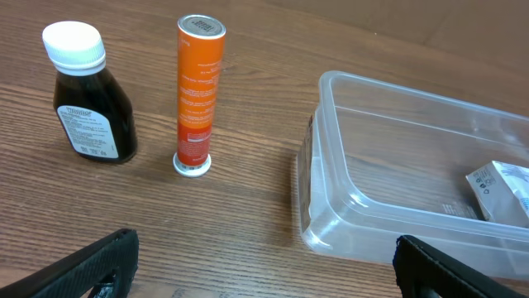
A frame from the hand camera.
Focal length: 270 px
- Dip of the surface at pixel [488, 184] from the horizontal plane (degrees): 89
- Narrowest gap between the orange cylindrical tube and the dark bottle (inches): 1.3
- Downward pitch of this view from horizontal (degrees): 48
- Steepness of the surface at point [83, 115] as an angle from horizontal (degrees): 90
